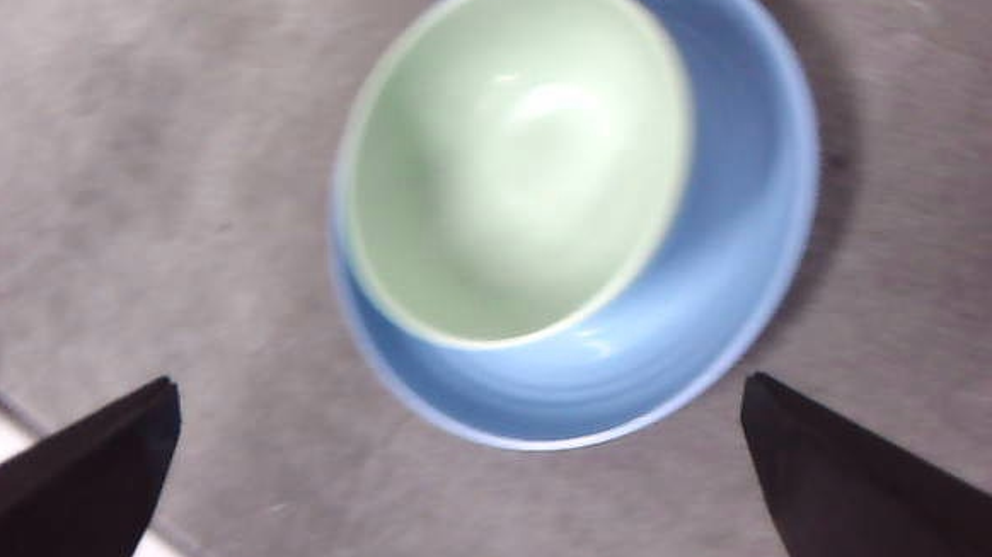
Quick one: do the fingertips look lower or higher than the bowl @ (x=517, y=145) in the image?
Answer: lower
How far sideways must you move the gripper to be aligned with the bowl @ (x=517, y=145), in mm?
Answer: right by 24 mm
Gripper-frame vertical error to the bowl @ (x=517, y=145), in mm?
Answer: down by 20 mm
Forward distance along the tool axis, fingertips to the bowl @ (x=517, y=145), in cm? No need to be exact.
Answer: 22 cm
